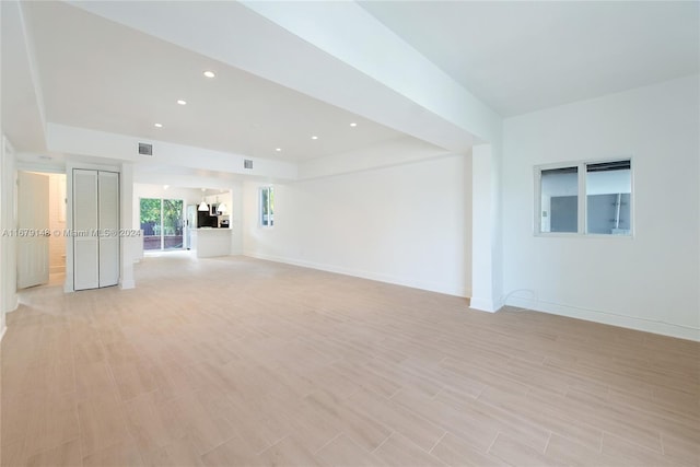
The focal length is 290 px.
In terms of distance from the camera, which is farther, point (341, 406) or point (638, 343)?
point (638, 343)

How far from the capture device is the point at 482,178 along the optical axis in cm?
425

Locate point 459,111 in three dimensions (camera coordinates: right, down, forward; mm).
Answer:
(1272, -1418, 3406)

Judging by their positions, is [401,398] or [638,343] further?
[638,343]

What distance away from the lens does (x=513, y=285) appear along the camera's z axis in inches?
177

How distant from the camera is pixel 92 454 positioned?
159 cm

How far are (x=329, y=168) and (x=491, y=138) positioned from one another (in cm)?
382

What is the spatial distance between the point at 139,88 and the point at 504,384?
4.76 m

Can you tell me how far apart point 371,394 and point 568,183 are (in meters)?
4.02

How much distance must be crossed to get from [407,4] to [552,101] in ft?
9.14

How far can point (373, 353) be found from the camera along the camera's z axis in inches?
112

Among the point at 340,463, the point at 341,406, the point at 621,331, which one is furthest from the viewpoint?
the point at 621,331

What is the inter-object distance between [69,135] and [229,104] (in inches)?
118

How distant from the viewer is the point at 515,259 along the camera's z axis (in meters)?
4.46

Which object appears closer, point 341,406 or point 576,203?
point 341,406

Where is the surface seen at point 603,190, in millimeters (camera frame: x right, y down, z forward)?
(3328, -561, 3869)

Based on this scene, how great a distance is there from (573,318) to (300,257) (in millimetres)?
6311

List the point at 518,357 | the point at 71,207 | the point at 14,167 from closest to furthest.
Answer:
1. the point at 518,357
2. the point at 14,167
3. the point at 71,207

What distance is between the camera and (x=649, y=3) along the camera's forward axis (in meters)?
2.16

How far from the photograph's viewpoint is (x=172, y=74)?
3096 mm

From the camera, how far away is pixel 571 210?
413 centimetres

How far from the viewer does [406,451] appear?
1.64m

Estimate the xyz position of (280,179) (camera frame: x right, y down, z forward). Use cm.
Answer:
(-189, -146, 800)
